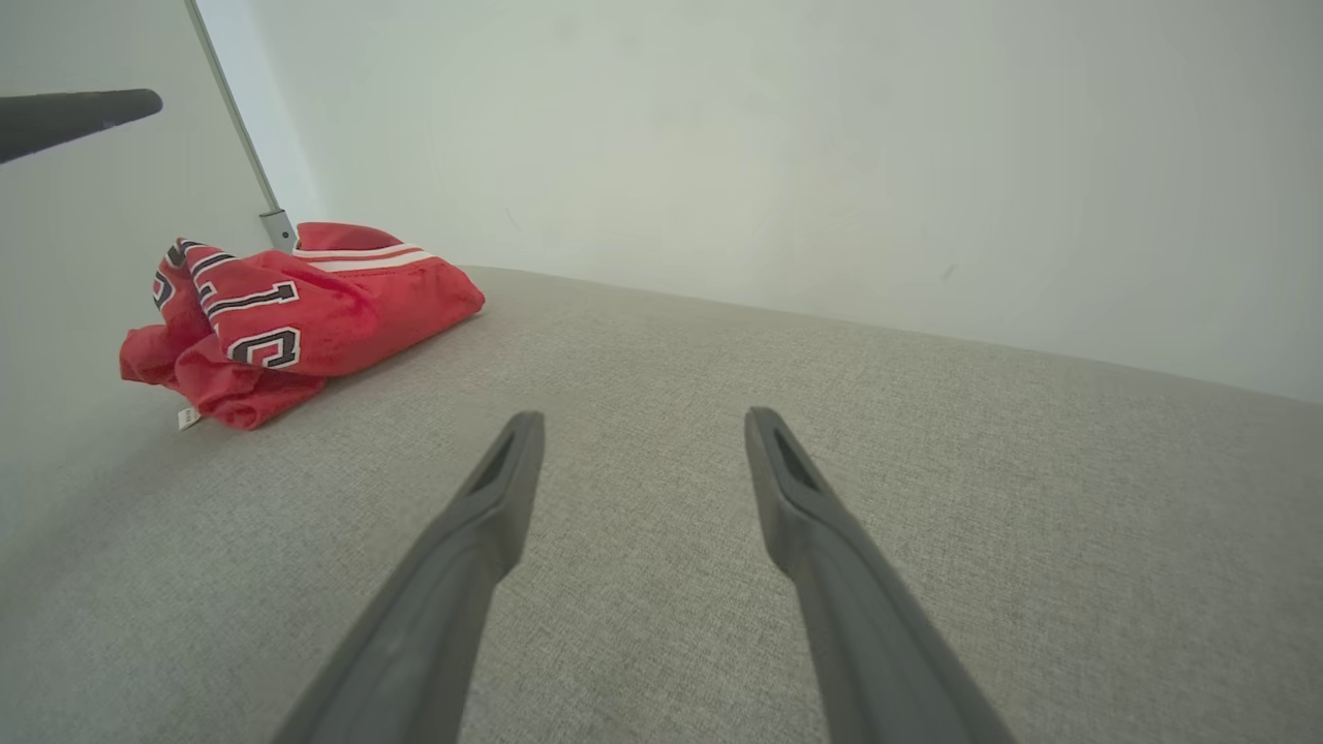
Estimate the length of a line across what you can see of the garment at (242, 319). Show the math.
Actual span: about 18.9 cm
Edge pixels: (126, 380), (398, 239)
Span in the image = sqrt((398 - 126)^2 + (380 - 239)^2) = 306 px
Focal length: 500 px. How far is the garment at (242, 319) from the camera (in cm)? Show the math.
Distance from the camera = focal length * actual span / span in the image = 500 * 18.9 / 306 = 30.9 cm
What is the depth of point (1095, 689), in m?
0.137
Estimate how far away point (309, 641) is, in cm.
18.2
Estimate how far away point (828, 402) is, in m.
0.266
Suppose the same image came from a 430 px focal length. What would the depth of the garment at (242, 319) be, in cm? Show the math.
Distance from the camera = focal length * actual span / span in the image = 430 * 18.9 / 306 = 26.6 cm
